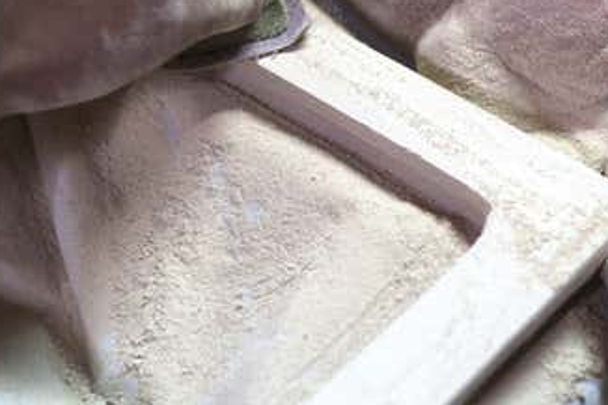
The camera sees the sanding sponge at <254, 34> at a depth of 1.029m.
